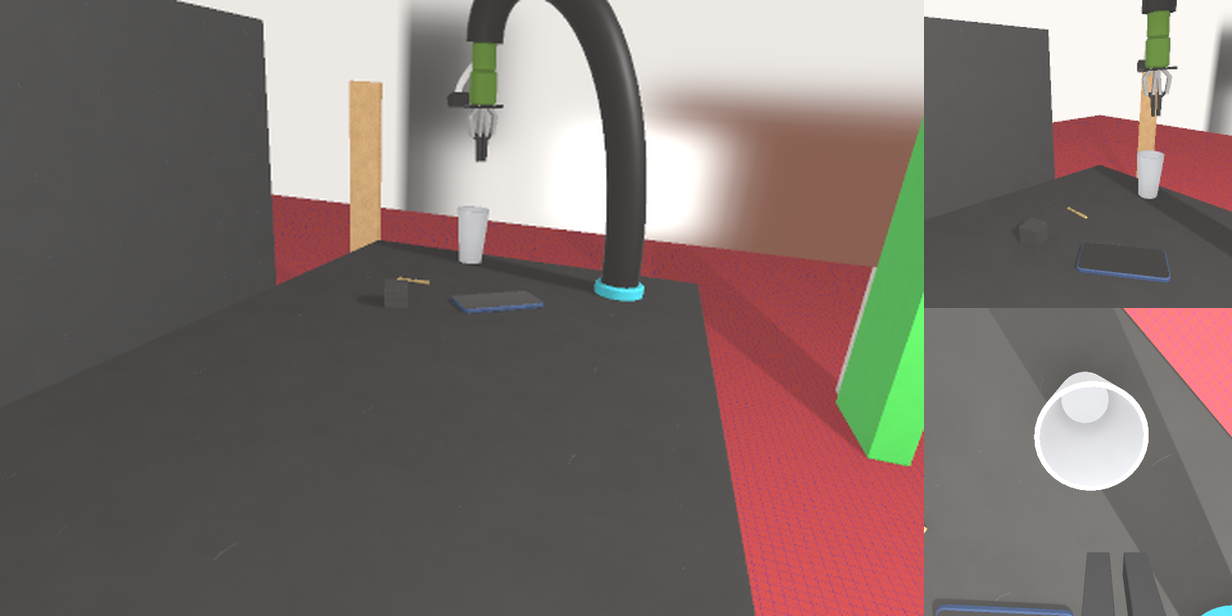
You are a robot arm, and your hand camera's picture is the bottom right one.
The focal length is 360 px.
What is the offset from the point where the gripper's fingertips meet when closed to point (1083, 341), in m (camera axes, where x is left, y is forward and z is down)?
(0.008, 0.174, -0.135)

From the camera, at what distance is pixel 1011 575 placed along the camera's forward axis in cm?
38.4

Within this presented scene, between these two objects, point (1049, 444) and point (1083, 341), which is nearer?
point (1049, 444)

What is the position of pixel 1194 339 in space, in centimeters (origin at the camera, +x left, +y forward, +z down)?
(-33.8, 102.9, -35.5)

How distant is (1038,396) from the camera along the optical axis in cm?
31.4

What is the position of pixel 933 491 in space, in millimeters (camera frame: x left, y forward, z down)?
(136, 346, 29)

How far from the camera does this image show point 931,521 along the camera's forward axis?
358 millimetres

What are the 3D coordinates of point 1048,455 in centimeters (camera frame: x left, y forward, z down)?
(1.9, 22.3, -0.4)

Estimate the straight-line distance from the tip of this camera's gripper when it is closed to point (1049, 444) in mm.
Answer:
124

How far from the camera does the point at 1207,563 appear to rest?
1.258 ft

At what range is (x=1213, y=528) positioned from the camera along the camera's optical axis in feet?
1.204

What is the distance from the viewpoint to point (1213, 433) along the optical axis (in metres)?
0.329

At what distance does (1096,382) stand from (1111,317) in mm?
119

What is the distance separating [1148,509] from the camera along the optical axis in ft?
1.173

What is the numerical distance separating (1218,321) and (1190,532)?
0.849 metres

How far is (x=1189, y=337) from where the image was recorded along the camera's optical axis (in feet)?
3.372

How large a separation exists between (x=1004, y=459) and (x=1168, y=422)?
0.505 ft

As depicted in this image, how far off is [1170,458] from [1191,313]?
0.819m

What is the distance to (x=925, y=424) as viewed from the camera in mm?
321

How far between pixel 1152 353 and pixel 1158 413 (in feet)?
0.174

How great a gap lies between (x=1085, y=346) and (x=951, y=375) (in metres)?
0.115
